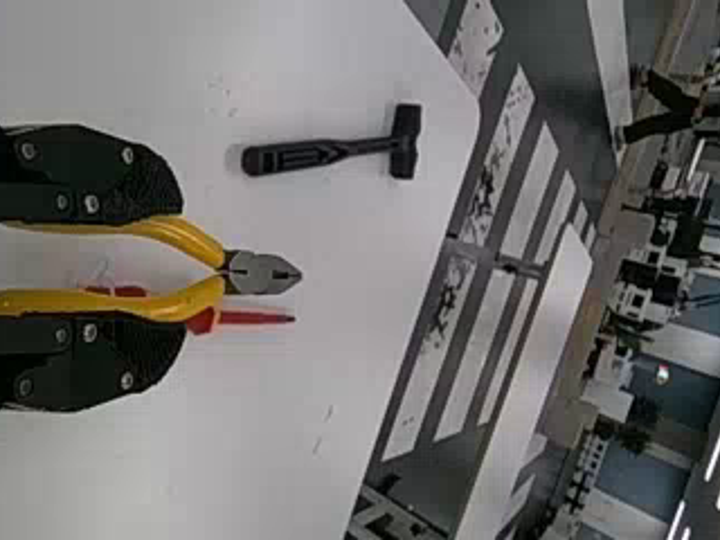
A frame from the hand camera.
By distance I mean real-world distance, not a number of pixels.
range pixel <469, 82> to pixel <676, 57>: 5.5 metres
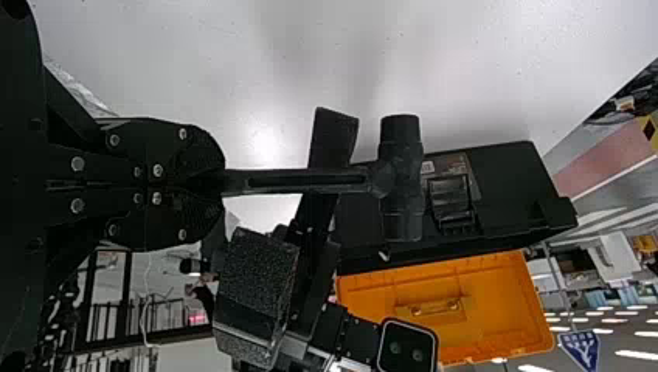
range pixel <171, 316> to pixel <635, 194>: 8.2 metres
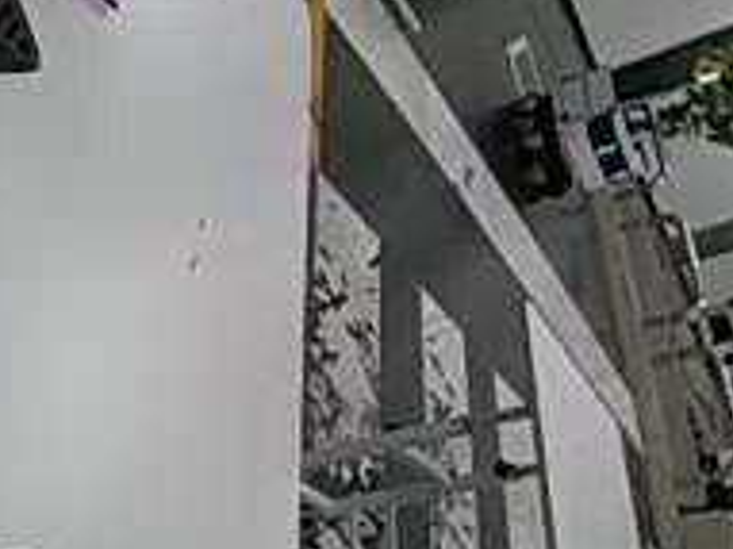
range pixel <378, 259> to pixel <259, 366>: 2.2 metres
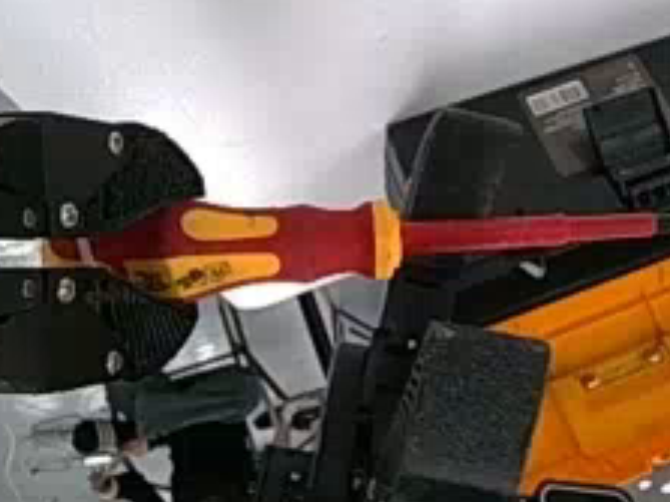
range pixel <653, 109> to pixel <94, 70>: 0.4 metres
